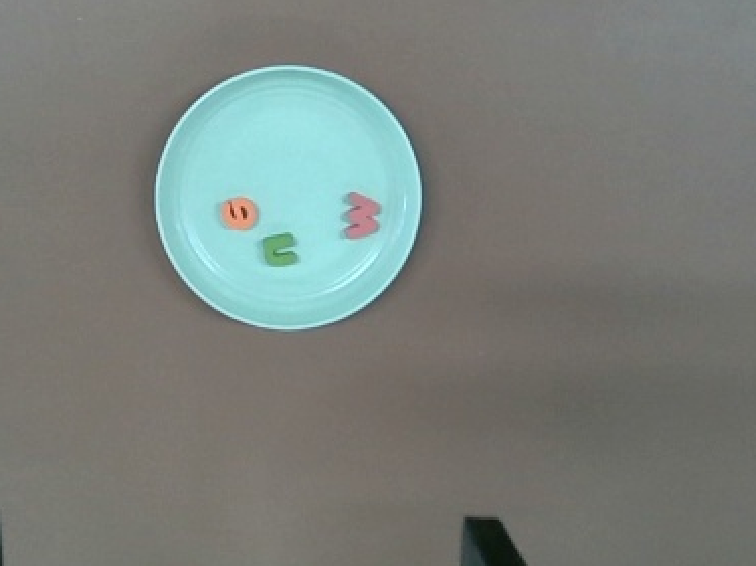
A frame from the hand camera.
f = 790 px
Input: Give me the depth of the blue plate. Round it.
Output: 60 centimetres.
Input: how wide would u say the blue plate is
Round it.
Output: 20 centimetres.
